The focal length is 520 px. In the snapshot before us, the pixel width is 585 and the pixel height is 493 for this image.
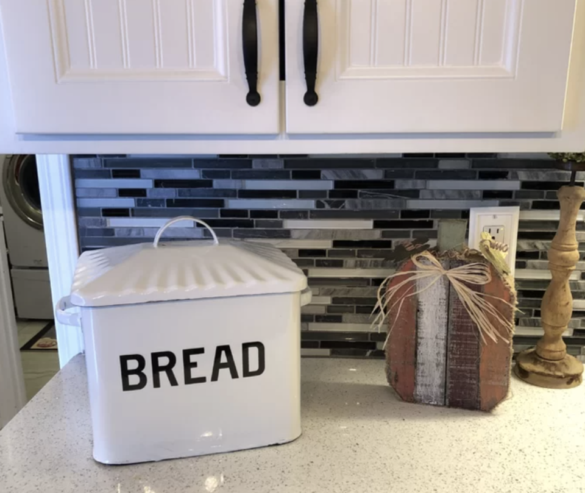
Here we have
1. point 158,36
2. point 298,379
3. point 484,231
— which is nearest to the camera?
point 158,36

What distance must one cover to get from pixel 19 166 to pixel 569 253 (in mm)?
2869

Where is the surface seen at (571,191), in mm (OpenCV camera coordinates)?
(474, -93, 879)

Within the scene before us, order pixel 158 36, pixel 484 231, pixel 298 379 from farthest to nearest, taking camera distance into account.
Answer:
pixel 484 231 > pixel 298 379 > pixel 158 36

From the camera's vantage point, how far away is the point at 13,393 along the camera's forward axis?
1.79 m

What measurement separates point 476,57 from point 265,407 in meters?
0.57

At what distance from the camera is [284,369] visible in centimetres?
76

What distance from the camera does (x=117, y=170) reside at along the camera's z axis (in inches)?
39.7

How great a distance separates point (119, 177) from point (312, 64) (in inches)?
20.5

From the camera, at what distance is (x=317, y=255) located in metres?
1.03

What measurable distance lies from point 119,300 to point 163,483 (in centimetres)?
26

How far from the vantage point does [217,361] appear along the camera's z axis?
74 cm

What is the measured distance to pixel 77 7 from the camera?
0.66m

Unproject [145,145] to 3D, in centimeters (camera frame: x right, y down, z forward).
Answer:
(-20, -14, 71)

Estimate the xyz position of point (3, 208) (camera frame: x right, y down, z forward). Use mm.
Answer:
(-1707, -227, 3055)

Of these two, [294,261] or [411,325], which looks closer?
[411,325]

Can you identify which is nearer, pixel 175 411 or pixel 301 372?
pixel 175 411

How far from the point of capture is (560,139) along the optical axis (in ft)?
2.30

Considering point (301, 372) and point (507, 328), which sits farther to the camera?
point (301, 372)

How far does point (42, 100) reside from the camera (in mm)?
680

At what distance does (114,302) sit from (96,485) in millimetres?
255

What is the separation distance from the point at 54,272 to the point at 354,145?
0.69 meters

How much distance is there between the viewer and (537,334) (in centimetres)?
106
